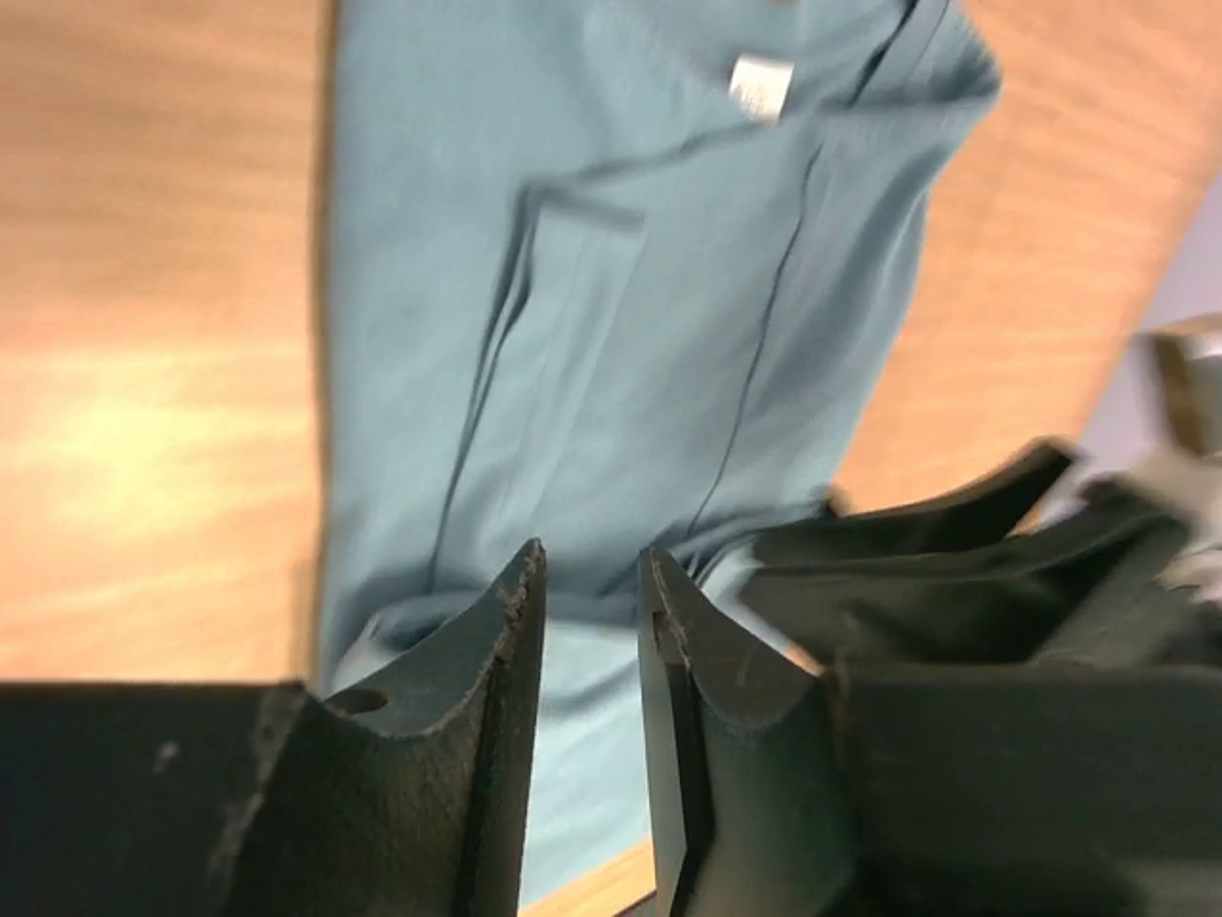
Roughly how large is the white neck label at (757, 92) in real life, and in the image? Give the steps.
True size ≈ 1.9 cm
Edge pixels: (752, 117), (765, 58)
Size in the image = √((765 - 752)² + (117 - 58)²) = 60 px
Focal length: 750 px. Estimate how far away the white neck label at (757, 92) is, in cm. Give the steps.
Distance = focal length × true size / size in the image = 750 × 1.9 / 60 = 23.8 cm
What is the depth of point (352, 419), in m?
0.213
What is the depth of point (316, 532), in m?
0.234
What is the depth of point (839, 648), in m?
0.229
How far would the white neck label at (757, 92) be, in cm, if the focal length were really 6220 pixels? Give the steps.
Distance = focal length × true size / size in the image = 6220 × 1.9 / 60 = 197.0 cm
